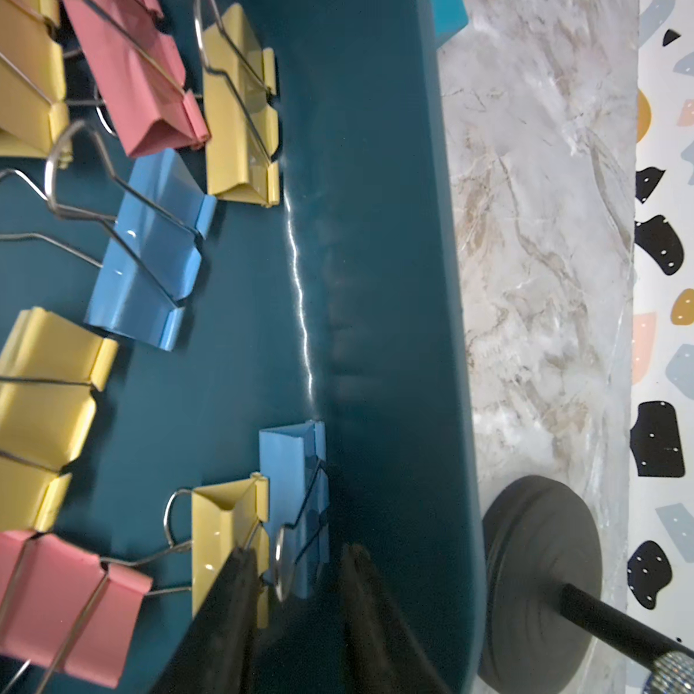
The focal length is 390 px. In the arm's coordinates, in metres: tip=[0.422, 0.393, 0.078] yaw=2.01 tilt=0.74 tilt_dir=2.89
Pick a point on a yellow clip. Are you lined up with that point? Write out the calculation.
Yellow clip: pixel (228, 522)
Going straight down, the gripper lands at: (247, 520)
Offset right in the image ~ -0.009 m
Offset up in the image ~ 0.002 m
Image right, in the arm's axes = (cos(yaw), sin(yaw)) = (cos(2.01), sin(2.01)) = (-0.425, 0.905)
Image up, in the arm's axes = (-sin(yaw), cos(yaw)) = (-0.905, -0.425)
Move = offset right * image right + offset up * image up = -0.009 * (-0.425, 0.905) + 0.002 * (-0.905, -0.425) = (0.002, -0.009) m
Goal = tip + move = (0.422, 0.393) + (0.002, -0.009) = (0.424, 0.384) m
Length of the move = sqrt(0.002**2 + (-0.009)**2) = 0.009 m
Lined up (within 0.02 m)? 0.009 < 0.02, so yes
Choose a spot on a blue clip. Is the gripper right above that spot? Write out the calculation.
Blue clip: pixel (292, 473)
Going straight down, the gripper lands at: (247, 520)
Offset right in the image ~ 0.017 m
Offset up in the image ~ 0.012 m
Image right, in the arm's axes = (cos(yaw), sin(yaw)) = (cos(2.01), sin(2.01)) = (-0.425, 0.905)
Image up, in the arm's axes = (-sin(yaw), cos(yaw)) = (-0.905, -0.425)
Move = offset right * image right + offset up * image up = 0.017 * (-0.425, 0.905) + 0.012 * (-0.905, -0.425) = (-0.018, 0.010) m
Goal = tip + move = (0.422, 0.393) + (-0.018, 0.010) = (0.404, 0.403) m
Length of the move = sqrt((-0.018)**2 + 0.010**2) = 0.021 m
Lined up (within 0.02 m)? 0.021 >= 0.02, so no
